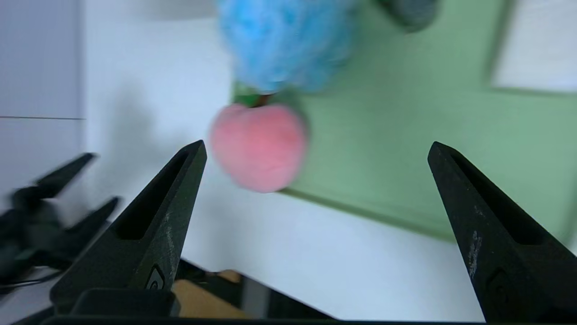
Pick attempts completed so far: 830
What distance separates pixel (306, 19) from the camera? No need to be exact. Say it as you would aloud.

Twenty-five centimetres.

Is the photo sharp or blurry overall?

Mostly blurry, with sharper gripper fingers

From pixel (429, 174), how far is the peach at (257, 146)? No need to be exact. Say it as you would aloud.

Eighteen centimetres.

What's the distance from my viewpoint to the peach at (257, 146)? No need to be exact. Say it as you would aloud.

Thirty centimetres.

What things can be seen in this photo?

Pink peach-like item, fluffy blue item, green mat, white surface, dark gripper fingers, partial white and dark objects

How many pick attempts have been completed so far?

830 pick attempts

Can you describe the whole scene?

Two black gripper fingers reach in from the bottom corners over a white surface with a green mat on it. A pink, peach-like object with a bit of green at its top sits at the mat's edge, next to a fluffy blue item. A dark object and a white one are partly visible near the top and right, and there is blurry black equipment on the left.

